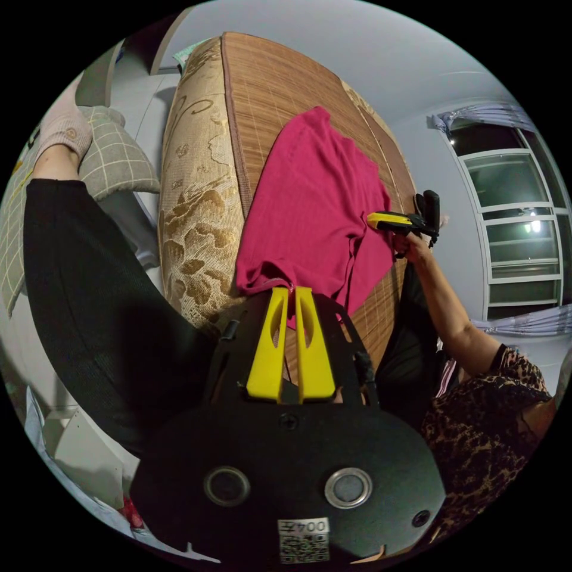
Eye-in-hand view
Query: Distance from camera to the point at (334, 193): does it exceed 300 mm?
[A] Yes
[B] No
Result: [A]
Query: Tell me the distance from the viewpoint to the point at (328, 256).
[A] 452 mm
[B] 163 mm
[C] 753 mm
[D] 271 mm
Result: [A]
Query: What depth would a depth sensor at the camera report for the point at (283, 223)?
[A] 363 mm
[B] 1061 mm
[C] 621 mm
[D] 1812 mm
Result: [A]
Query: what depth is the point at (307, 258) at
[A] 1594 mm
[B] 404 mm
[C] 3165 mm
[D] 803 mm
Result: [B]
Query: Could you figure out which of the point at (185, 246) and the point at (345, 213) is farther away?
[A] the point at (185, 246)
[B] the point at (345, 213)
Result: [B]
Query: Please report the distance between the lens and the point at (249, 237).
[A] 179 mm
[B] 315 mm
Result: [B]
Query: what's the real distance the point at (345, 213) to the point at (307, 258)
[A] 128 mm
[B] 260 mm
Result: [B]
